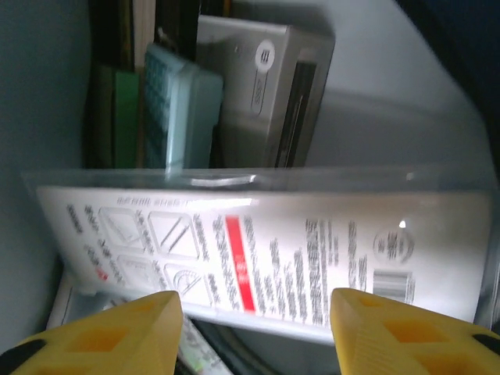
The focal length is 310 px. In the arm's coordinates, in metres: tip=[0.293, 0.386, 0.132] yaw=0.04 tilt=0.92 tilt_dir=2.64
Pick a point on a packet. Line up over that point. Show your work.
Packet: at (258, 258)
Where the gripper would land: (331, 275)
Gap right in the image ≈ -0.027 m
Gap up in the image ≈ 0.005 m
Image right, in the arm's axes = (cos(yaw), sin(yaw)) = (cos(0.04), sin(0.04)) = (0.999, 0.040)
Image up, in the arm's axes = (-sin(yaw), cos(yaw)) = (-0.040, 0.999)
Move = gap right × image right + gap up × image up = -0.027 × (0.999, 0.040) + 0.005 × (-0.040, 0.999) = (-0.027, 0.004) m
Target = tip + move = (0.293, 0.386) + (-0.027, 0.004) = (0.266, 0.390) m
Distance to move = √((-0.027)² + 0.004²) = 0.027 m
Lined up before the move (within 0.02 m)? 0.027 ≥ 0.02, so no
